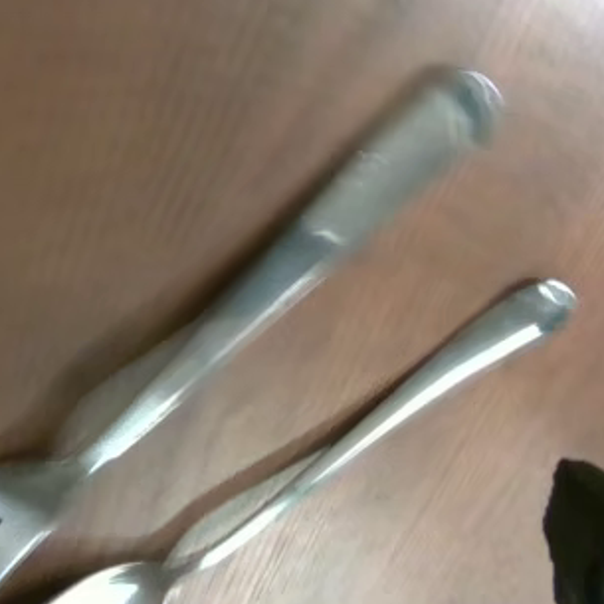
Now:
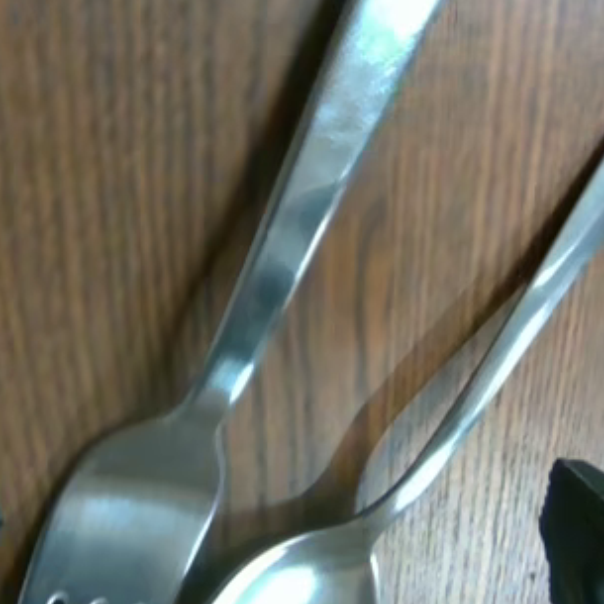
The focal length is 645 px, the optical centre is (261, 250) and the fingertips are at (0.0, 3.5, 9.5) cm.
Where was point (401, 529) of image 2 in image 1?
[193, 576]
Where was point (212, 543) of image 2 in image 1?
[62, 561]
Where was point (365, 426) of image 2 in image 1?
[195, 507]
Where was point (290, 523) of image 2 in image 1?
[124, 558]
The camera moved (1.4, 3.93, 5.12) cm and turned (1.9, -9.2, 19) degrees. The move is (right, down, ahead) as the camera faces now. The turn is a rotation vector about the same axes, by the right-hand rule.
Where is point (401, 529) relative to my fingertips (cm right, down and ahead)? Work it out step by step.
Match in image 1: (193, 576)
Lens distortion: small
Without the rotation = (193, 576) rotated by (-1.9, 9.2, -19) degrees = (411, 594)
Parallax in y = 594 - 529 = 65 px
Pixels from centre = 594 - 250 = 344 px
Depth = (focal length * move down - pixels from centre * move ahead) / parallax = (645 * 3.93 - 344 * 5.12) / 65 = (2534.85 - 1761.28) / 65 = 773.57 / 65 = 11.9 cm
Right of the camera = (x - centre x) * depth / focal length = (401 - 261) * 11.9 / 645 = 2.6 cm
Down from the camera = (y - centre y) * depth / focal length = (529 - 250) * 11.9 / 645 = 5.1 cm
From the fingertips = (right, down, depth) - fingertips = (2.6, 5.1, 11.9) - (0.0, 3.5, 9.5) = (2.6, 1.6, 2.4) cm
Between the fingers? no
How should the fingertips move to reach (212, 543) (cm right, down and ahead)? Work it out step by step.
Match in image 1: (62, 561)
Lens distortion: small
Without the rotation = (62, 561) rotated by (-1.9, 9.2, -19) degrees = (280, 611)
Parallax in x = 280 - 212 = 68 px
Pixels from centre = 280 - 261 = 19 px
Depth = (focal length * move right - pixels from centre * move ahead) / parallax = (645 * 1.4 - 19 * 5.12) / 68 = (903 - 97.28) / 68 = 805.72 / 68 = 11.8 cm
Right of the camera = (x - centre x) * depth / focal length = (212 - 261) * 11.8 / 645 = -0.9 cm
Down from the camera = (y - centre y) * depth / focal length = (543 - 250) * 11.8 / 645 = 5.4 cm
From the fingertips = (right, down, depth) - fingertips = (-0.9, 5.4, 11.8) - (0.0, 3.5, 9.5) = (-0.9, 1.9, 2.3) cm
Between the fingers? no
